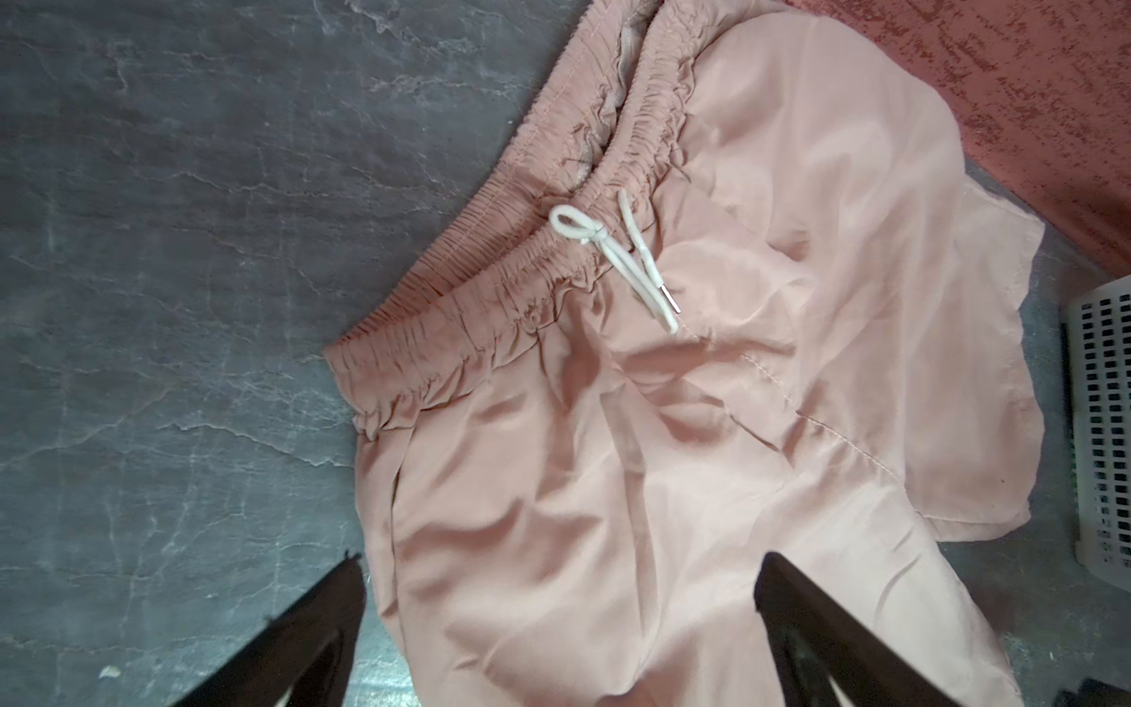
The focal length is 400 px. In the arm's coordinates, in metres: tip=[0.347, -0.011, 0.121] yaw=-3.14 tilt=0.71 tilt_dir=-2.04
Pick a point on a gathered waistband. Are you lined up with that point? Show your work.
Gathered waistband: at (461, 315)
Spot straight below the gripper: (480, 501)
Gap right in the picture: about -0.012 m
Gap up in the picture: about 0.080 m
Picture right, in the arm's axes = (cos(yaw), sin(yaw)) = (cos(-3.14), sin(-3.14)) = (-1.000, -0.002)
Picture up, in the arm's axes = (-sin(yaw), cos(yaw)) = (0.002, -1.000)
Move = gap right * picture right + gap up * picture up = -0.012 * (-1.000, -0.002) + 0.080 * (0.002, -1.000) = (0.012, -0.080) m
Goal = tip + move = (0.347, -0.011) + (0.012, -0.080) = (0.359, -0.091) m
Distance to move = sqrt(0.012^2 + (-0.080)^2) = 0.081 m
Lined up (within 0.02 m)? 0.081 >= 0.02, so no
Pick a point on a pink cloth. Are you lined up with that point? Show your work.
Pink cloth: at (591, 462)
Spot straight below the gripper: (480, 501)
Gap right in the picture: about 0.052 m
Gap up in the picture: about 0.016 m
Picture right, in the arm's axes = (cos(yaw), sin(yaw)) = (cos(-3.14), sin(-3.14)) = (-1.000, -0.002)
Picture up, in the arm's axes = (-sin(yaw), cos(yaw)) = (0.002, -1.000)
Move = gap right * picture right + gap up * picture up = 0.052 * (-1.000, -0.002) + 0.016 * (0.002, -1.000) = (-0.052, -0.016) m
Goal = tip + move = (0.347, -0.011) + (-0.052, -0.016) = (0.295, -0.027) m
Distance to move = sqrt((-0.052)^2 + (-0.016)^2) = 0.054 m
Lined up (within 0.02 m)? 0.054 >= 0.02, so no
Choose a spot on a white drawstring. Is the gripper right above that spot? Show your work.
White drawstring: at (583, 229)
Spot straight below the gripper: (480, 501)
Gap right in the picture: about 0.049 m
Gap up in the picture: about 0.128 m
Picture right, in the arm's axes = (cos(yaw), sin(yaw)) = (cos(-3.14), sin(-3.14)) = (-1.000, -0.002)
Picture up, in the arm's axes = (-sin(yaw), cos(yaw)) = (0.002, -1.000)
Move = gap right * picture right + gap up * picture up = 0.049 * (-1.000, -0.002) + 0.128 * (0.002, -1.000) = (-0.049, -0.128) m
Goal = tip + move = (0.347, -0.011) + (-0.049, -0.128) = (0.298, -0.139) m
Distance to move = sqrt((-0.049)^2 + (-0.128)^2) = 0.137 m
Lined up (within 0.02 m)? 0.137 >= 0.02, so no
